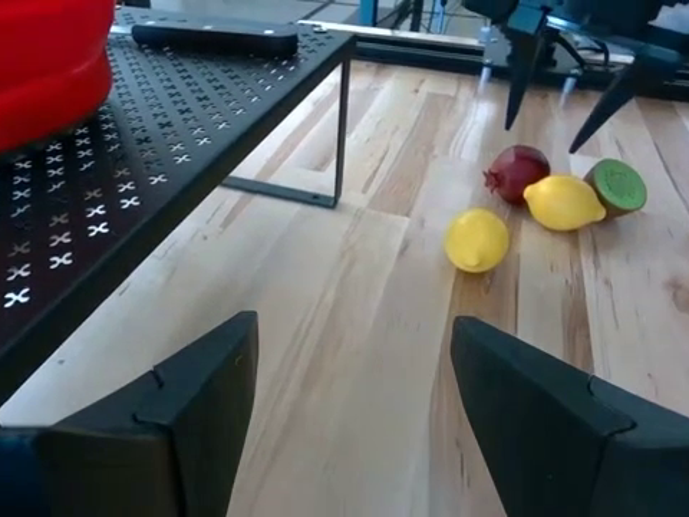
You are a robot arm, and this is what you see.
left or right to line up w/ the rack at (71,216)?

left

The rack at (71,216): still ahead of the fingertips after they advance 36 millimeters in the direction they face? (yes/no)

Yes.

